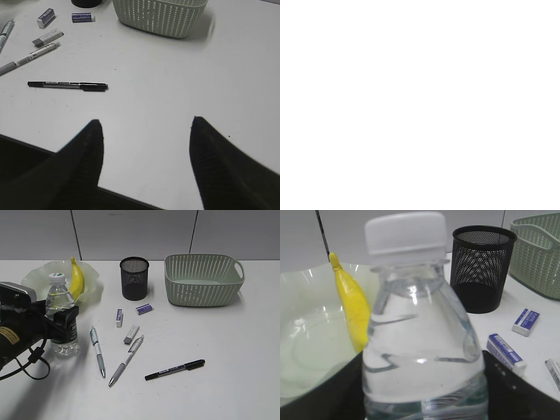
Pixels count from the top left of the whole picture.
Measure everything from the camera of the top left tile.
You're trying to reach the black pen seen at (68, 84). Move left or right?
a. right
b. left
b.
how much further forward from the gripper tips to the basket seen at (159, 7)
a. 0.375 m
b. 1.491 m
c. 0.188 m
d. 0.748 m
a.
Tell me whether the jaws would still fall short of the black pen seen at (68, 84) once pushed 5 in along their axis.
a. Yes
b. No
a.
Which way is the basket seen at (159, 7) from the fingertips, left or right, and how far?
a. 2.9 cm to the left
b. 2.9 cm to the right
b.
